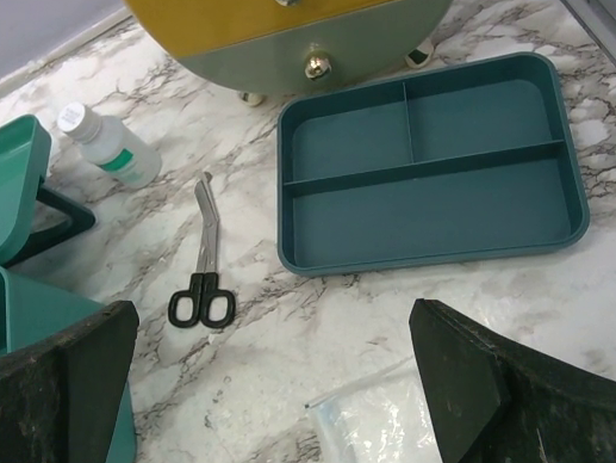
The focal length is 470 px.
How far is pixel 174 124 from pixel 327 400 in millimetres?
307

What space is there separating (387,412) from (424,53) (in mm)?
287

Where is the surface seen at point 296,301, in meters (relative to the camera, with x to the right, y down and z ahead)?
(-0.010, 0.056, 0.375)

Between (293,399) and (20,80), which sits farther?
(20,80)

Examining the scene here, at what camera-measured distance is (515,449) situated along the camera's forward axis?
0.271ft

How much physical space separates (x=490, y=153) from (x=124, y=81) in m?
0.393

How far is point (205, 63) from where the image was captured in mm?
374

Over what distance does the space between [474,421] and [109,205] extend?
43.9 centimetres

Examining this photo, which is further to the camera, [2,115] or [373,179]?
[2,115]

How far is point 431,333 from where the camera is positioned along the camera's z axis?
5.09 inches

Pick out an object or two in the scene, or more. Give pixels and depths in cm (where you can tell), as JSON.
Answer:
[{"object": "clear packet", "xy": [381, 442]}, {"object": "flat teal tray", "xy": [423, 208], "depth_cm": 37.0}]

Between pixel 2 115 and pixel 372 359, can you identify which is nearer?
pixel 372 359

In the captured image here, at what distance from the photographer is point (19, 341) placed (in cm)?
29.2

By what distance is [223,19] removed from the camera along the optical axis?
33.3cm

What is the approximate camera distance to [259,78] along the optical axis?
1.288 feet

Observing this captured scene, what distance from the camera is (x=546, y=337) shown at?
0.316 m

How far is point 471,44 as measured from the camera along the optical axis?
409 mm

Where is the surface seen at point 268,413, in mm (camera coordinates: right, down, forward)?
(-30, 139, 351)
